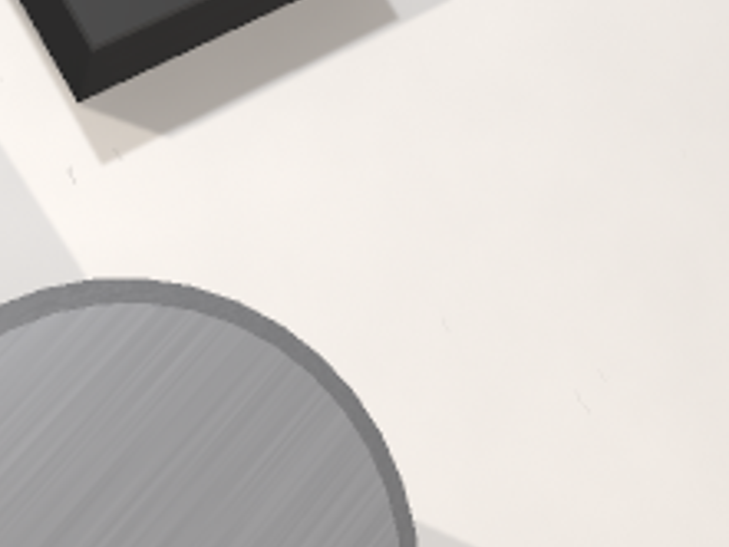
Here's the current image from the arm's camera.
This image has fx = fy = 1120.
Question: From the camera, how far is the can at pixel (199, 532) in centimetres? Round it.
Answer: 13

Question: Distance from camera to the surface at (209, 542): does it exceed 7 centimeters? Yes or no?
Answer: yes

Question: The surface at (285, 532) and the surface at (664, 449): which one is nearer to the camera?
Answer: surface at (285, 532)

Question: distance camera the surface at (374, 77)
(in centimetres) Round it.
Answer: 28

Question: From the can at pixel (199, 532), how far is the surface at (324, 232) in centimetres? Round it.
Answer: 14

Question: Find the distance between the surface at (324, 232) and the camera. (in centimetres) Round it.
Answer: 27

